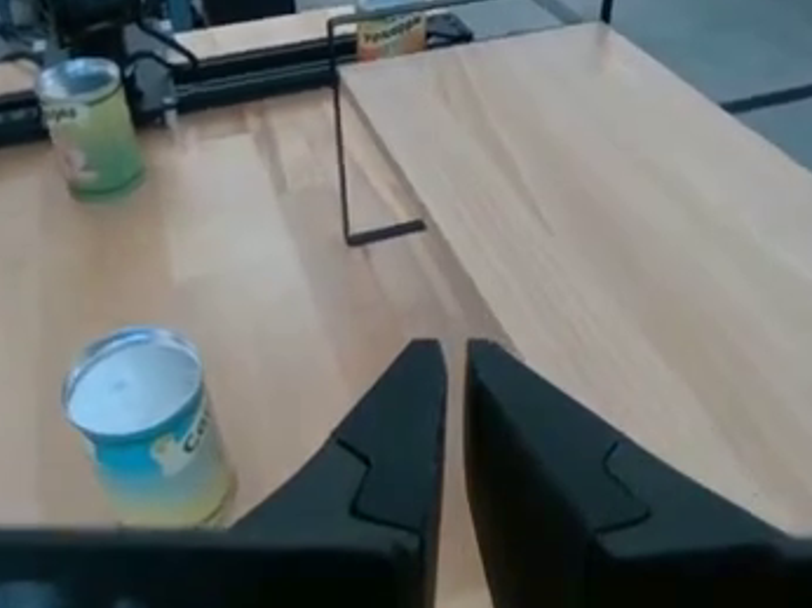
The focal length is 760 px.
(1) will need to grip the green can, how wide is it
Measure in cm.
Solution: 6.2
(2) What is the maximum extent of the green can? Measure in cm.
Solution: 11.4
(3) distance from the black frame bar at (x=357, y=238) to the green can at (x=80, y=92)? Measure in cm.
Solution: 24.4
